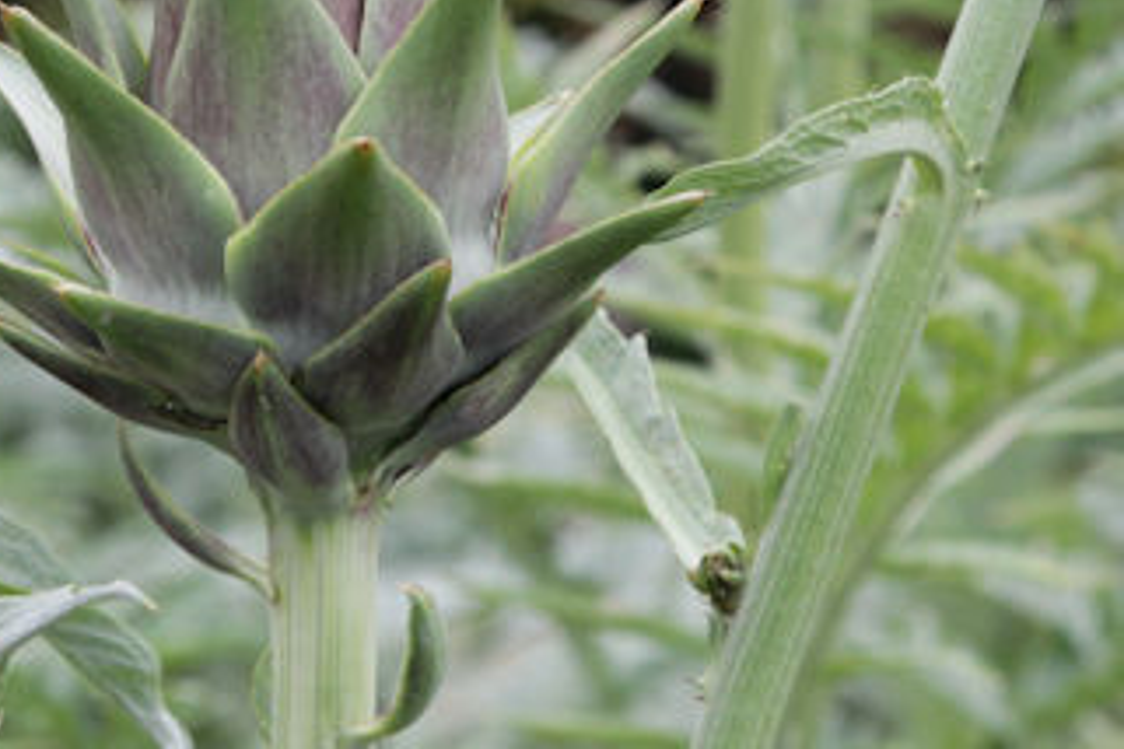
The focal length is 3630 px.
### How far does the camera sit from pixel (x=474, y=288)? (Unit: mm)
Roughly 457 mm.

### Please report the distance between the lens and pixel (x=348, y=260). (Unit: mm)
Roughly 452 mm.

### The curved leaf located at (x=330, y=250) is how far from the camera? (Unit: mm)
Roughly 450 mm.

